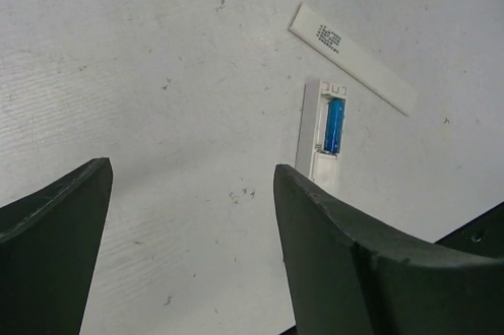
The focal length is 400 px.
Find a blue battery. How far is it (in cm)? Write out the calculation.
Position in the image: (335, 106)
Edge pixels: (331, 152), (337, 99)
Size in the image = √((337 − 331)² + (152 − 99)²) = 53 px
Physical size ≈ 4.4 cm
Distance = focal length × physical size / size in the image = 400 × 4.4 / 53 = 33.2 cm
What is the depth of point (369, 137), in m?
0.362
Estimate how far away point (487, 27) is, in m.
0.431
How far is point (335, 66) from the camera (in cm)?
35.3
